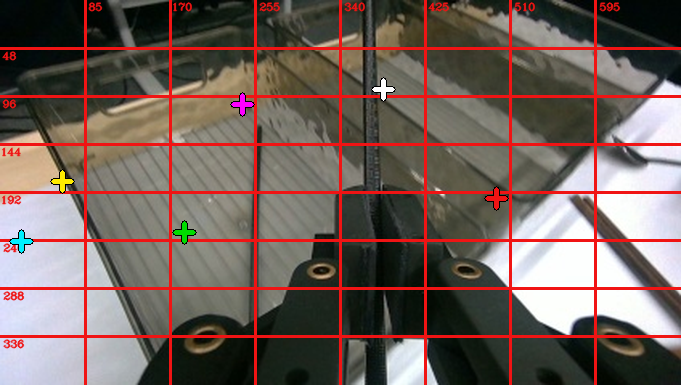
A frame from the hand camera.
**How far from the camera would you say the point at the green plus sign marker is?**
The point at the green plus sign marker has a depth from the camera of 244mm.

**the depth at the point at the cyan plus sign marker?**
The image puts the point at the cyan plus sign marker at a depth of 227mm.

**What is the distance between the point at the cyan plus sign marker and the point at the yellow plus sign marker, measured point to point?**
The actual distance between the point at the cyan plus sign marker and the point at the yellow plus sign marker is close to 51mm.

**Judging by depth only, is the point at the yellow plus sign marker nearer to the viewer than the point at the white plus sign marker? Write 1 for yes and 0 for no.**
1

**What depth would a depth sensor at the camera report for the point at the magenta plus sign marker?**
The point at the magenta plus sign marker lies at roughly 333mm from the camera.

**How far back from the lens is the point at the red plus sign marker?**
The point at the red plus sign marker lies at roughly 204mm from the camera.

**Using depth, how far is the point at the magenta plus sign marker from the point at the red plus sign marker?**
The 3D distance between the point at the magenta plus sign marker and the point at the red plus sign marker comes to 242mm.

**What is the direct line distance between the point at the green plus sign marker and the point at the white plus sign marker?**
distance from the point at the green plus sign marker to the point at the white plus sign marker is roughly 258mm

